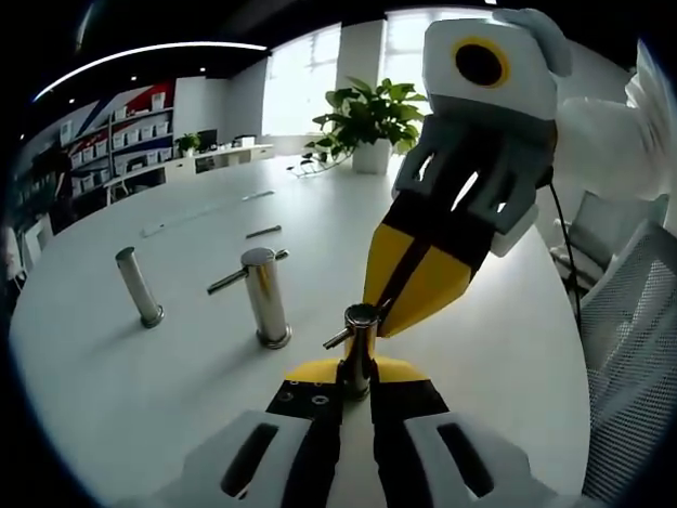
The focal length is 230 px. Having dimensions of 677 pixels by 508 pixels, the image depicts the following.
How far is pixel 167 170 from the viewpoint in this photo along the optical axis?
1.991 meters

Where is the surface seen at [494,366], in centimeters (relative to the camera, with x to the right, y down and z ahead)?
(11.0, 8.1, 12.1)

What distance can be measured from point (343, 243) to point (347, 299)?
0.336ft

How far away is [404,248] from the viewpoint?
0.099 metres

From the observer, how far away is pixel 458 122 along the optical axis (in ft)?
0.348

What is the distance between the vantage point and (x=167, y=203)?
441 millimetres

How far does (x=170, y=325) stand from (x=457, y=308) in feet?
0.803

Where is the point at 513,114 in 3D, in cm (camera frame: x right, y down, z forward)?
(8.4, -6.9, 7.1)

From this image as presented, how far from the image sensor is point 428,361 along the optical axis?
0.133 metres

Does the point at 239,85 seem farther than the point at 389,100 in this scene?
Yes

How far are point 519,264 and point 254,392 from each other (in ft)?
1.130

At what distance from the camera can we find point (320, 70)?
2.639 meters

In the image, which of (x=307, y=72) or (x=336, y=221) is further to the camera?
(x=307, y=72)

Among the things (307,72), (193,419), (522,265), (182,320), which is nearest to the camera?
(193,419)

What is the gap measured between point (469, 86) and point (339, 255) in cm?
20.4

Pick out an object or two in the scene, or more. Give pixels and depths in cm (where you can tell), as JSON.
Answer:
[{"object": "upright metal pin", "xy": [359, 339], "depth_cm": 8.6}, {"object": "cotter pin", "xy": [336, 339]}]

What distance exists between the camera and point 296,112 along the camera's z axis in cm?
319.5

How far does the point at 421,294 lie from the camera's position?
8.8 cm
